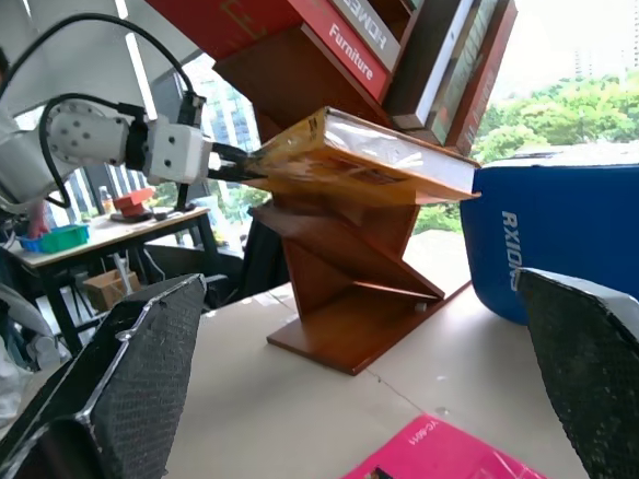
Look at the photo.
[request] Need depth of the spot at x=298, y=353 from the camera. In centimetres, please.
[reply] The depth is 48.2 centimetres.
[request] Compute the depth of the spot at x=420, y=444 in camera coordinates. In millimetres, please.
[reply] 282 millimetres from the camera.
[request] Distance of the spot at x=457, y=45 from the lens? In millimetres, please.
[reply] Looks like 490 millimetres.
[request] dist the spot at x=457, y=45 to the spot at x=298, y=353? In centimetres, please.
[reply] Straight line: 39.4 centimetres.
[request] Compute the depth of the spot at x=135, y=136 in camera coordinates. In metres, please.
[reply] I'd say 0.403 metres.
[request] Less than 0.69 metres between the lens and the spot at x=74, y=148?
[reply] yes
